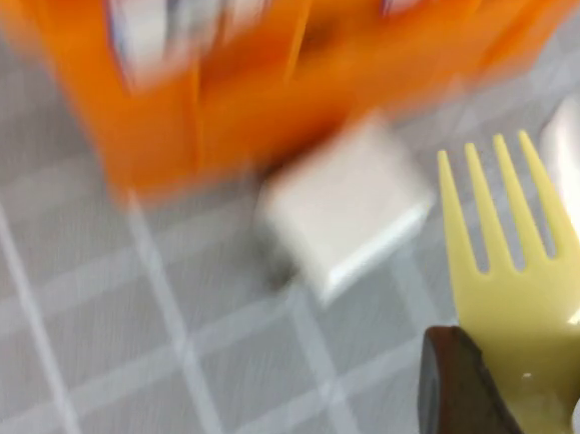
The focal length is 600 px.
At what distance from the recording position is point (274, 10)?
155 millimetres

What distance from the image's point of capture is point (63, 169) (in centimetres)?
26.1

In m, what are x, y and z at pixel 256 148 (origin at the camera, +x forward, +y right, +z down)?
(0.257, -0.014, -0.029)

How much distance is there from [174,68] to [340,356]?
14.9 centimetres

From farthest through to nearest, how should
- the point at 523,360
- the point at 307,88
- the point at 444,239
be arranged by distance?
the point at 444,239
the point at 307,88
the point at 523,360

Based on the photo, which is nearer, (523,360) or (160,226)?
(523,360)

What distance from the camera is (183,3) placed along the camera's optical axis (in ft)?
0.43

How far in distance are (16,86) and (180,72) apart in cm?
13.4

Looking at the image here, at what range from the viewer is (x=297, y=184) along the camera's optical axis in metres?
0.24

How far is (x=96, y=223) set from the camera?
0.26 m

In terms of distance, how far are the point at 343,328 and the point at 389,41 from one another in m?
0.12

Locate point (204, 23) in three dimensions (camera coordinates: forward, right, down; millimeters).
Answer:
(142, -20, -45)

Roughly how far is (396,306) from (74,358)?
0.14 metres

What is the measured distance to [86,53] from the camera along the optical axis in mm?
145

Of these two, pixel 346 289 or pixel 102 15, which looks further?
pixel 346 289

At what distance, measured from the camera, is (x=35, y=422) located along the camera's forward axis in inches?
9.39

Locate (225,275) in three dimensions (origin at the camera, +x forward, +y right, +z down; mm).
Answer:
(260, -28, 25)

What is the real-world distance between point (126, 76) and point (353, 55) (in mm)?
80

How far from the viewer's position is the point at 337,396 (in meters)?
0.26

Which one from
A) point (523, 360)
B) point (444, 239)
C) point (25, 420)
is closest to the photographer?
point (523, 360)

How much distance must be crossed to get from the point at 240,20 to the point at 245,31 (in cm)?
1.5

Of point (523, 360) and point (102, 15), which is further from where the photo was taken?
point (102, 15)

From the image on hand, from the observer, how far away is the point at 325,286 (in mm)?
238
